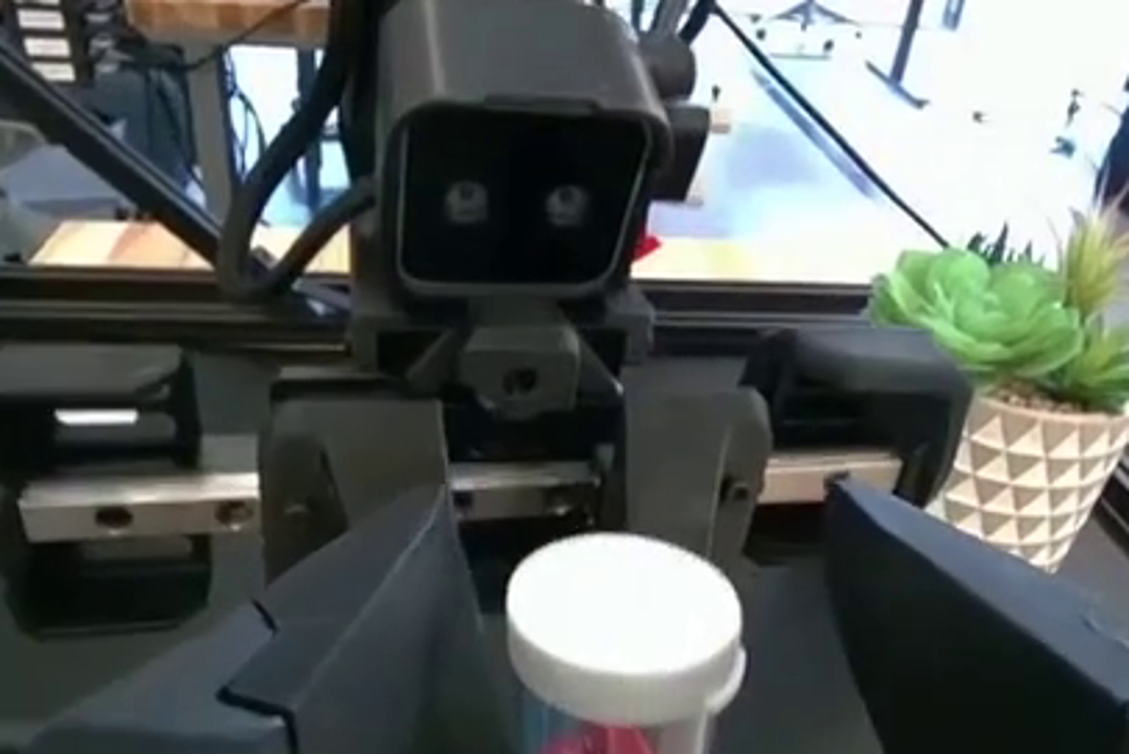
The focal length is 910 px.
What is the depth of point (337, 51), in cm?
21.1
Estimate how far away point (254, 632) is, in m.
0.07
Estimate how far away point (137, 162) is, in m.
0.56
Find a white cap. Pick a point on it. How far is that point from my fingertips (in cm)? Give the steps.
Where the fingertips would meet: pixel (660, 527), depth: about 10.9 cm
White cap: pixel (618, 602), depth: about 9.9 cm
Forward = object depth - fingertip depth = 9.9 - 10.9 = -1.0 cm
Right of the fingertips: about -0.5 cm
Down from the fingertips: about 0.7 cm
Total distance = sqrt(forward^2 + right^2 + down^2) = sqrt((-1.0)^2 + (-0.5)^2 + 0.7^2) = 1.3 cm
